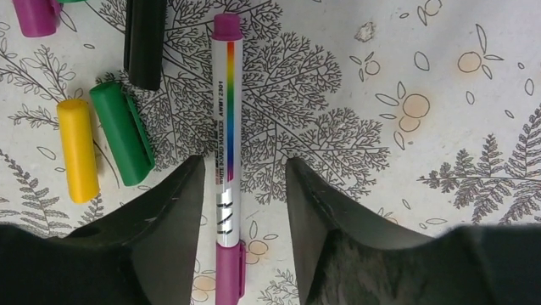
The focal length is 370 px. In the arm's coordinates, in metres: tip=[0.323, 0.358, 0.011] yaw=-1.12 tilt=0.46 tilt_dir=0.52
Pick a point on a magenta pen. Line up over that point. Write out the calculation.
Magenta pen: at (226, 38)
Going straight down, the gripper lands at: (244, 164)
Gap right in the image ≈ -0.006 m
Gap up in the image ≈ 0.052 m
Image right, in the arm's axes = (cos(yaw), sin(yaw)) = (cos(-1.12), sin(-1.12)) = (0.436, -0.900)
Image up, in the arm's axes = (-sin(yaw), cos(yaw)) = (0.900, 0.436)
Move = gap right · image right + gap up · image up = -0.006 · (0.436, -0.900) + 0.052 · (0.900, 0.436) = (0.044, 0.028) m
New position = tip + move = (0.323, 0.358) + (0.044, 0.028) = (0.367, 0.386) m
Distance to move = √(0.044² + 0.028²) = 0.052 m
Lined up already (within 0.02 m)? 0.052 ≥ 0.02, so no
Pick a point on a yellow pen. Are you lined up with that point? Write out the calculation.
Yellow pen: at (72, 110)
Going straight down, the gripper lands at: (244, 164)
Gap right in the image ≈ -0.063 m
Gap up in the image ≈ 0.026 m
Image right, in the arm's axes = (cos(yaw), sin(yaw)) = (cos(-1.12), sin(-1.12)) = (0.436, -0.900)
Image up, in the arm's axes = (-sin(yaw), cos(yaw)) = (0.900, 0.436)
Move = gap right · image right + gap up · image up = -0.063 · (0.436, -0.900) + 0.026 · (0.900, 0.436) = (-0.004, 0.068) m
New position = tip + move = (0.323, 0.358) + (-0.004, 0.068) = (0.319, 0.426) m
Distance to move = √((-0.004)² + 0.068²) = 0.068 m
Lined up (within 0.02 m)? 0.068 ≥ 0.02, so no
